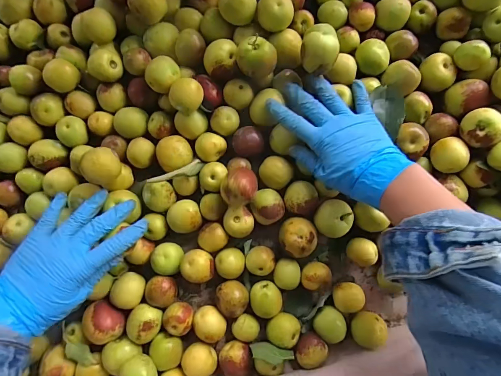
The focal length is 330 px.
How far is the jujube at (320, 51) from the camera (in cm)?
35.5
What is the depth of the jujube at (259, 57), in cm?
35.2
